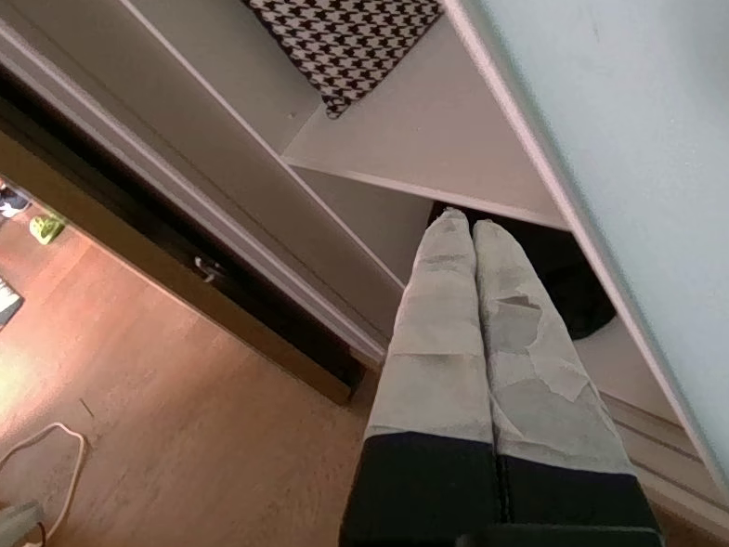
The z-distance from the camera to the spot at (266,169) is 87.6 cm.
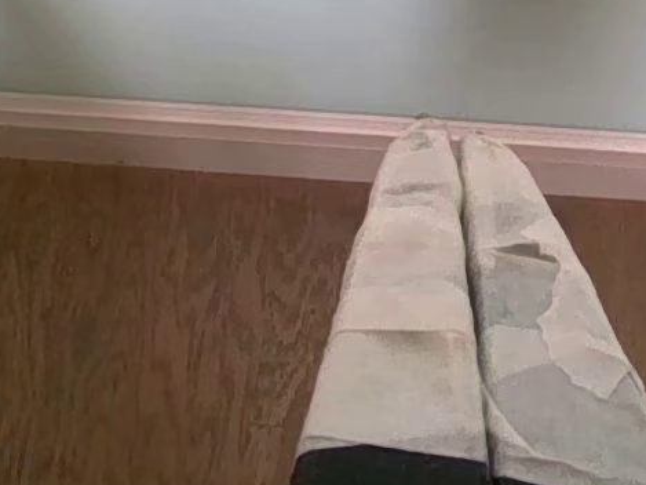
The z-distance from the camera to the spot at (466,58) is 65.7 cm.
